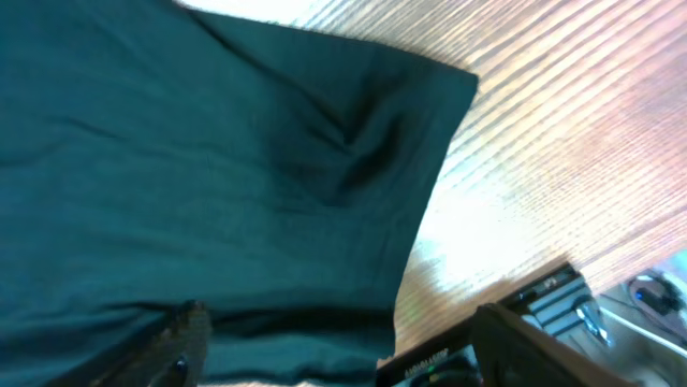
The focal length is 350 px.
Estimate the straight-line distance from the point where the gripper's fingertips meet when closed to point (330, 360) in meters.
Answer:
0.25

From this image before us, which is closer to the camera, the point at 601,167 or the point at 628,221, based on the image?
the point at 601,167

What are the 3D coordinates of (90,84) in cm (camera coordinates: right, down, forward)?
(-15.3, -6.6, 21.1)

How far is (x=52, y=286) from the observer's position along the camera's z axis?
266mm

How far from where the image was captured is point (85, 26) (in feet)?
0.65

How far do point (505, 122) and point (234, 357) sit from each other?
28.7 centimetres

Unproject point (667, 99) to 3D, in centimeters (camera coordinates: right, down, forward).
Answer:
(23.4, -6.6, 24.7)

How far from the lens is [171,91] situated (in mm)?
216

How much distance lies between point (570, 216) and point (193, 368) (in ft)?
0.98

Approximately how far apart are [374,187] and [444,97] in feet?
0.25

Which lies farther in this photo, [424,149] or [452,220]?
[452,220]

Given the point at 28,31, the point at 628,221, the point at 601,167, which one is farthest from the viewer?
the point at 628,221

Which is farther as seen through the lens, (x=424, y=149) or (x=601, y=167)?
(x=601, y=167)

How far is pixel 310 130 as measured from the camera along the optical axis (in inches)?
9.12

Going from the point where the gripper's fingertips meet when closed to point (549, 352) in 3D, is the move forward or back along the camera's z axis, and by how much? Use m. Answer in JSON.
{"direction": "back", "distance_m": 0.031}

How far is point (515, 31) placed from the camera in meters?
0.22

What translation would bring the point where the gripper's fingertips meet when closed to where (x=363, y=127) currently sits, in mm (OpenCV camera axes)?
(15, -77, 135)

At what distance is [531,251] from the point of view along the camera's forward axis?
0.966 feet

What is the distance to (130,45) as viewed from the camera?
0.20 m

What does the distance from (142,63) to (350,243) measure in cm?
18.6

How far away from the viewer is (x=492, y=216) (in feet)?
0.91

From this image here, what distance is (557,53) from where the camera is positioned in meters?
0.23

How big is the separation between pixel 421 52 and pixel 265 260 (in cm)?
18.9

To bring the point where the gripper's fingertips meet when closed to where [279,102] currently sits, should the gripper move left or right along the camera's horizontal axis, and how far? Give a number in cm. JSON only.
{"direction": "left", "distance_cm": 3.9}

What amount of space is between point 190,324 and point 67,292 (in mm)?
261

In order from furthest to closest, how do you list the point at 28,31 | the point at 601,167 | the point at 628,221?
the point at 628,221 > the point at 601,167 > the point at 28,31

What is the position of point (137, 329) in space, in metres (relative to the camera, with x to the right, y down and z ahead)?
(-0.166, 0.112, 0.282)
